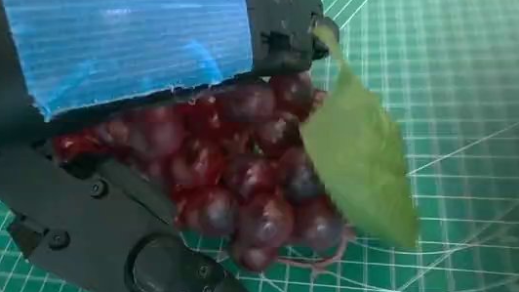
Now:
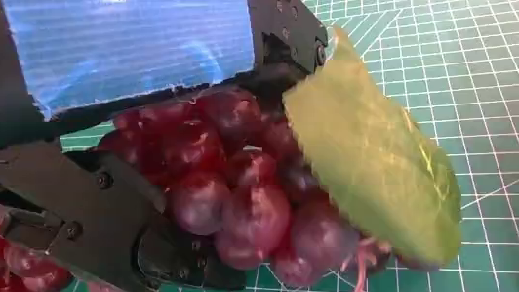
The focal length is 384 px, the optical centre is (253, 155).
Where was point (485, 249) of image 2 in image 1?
[440, 201]
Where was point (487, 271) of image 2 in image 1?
[440, 219]
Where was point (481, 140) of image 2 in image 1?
[448, 107]
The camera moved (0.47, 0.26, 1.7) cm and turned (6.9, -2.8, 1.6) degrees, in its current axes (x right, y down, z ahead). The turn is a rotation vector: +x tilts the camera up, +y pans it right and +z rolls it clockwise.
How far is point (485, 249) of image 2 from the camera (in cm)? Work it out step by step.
Match in image 1: (440, 201)
Lens distortion: small
Without the rotation = (440, 201) rotated by (-6.9, 2.8, -1.6) degrees = (470, 245)
Disparity in x = 470 − 485 = -15 px
Pixels from centre = 470 − 253 = 217 px
Depth = (focal length × move right − pixels from centre × move ahead) ÷ disparity = (384 × 0.47 − 217 × 1.7) ÷ (-15) = (180.48 − 368.9) ÷ (-15) = -188.42 ÷ (-15) = 12.6 cm
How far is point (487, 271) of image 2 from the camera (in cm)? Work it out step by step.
Match in image 1: (440, 219)
Lens distortion: small
Without the rotation = (440, 219) rotated by (-6.9, 2.8, -1.6) degrees = (472, 264)
Disparity in x = 472 − 487 = -15 px
Pixels from centre = 472 − 253 = 219 px
Depth = (focal length × move right − pixels from centre × move ahead) ÷ disparity = (384 × 0.47 − 219 × 1.7) ÷ (-15) = (180.48 − 372.3) ÷ (-15) = -191.82 ÷ (-15) = 12.8 cm
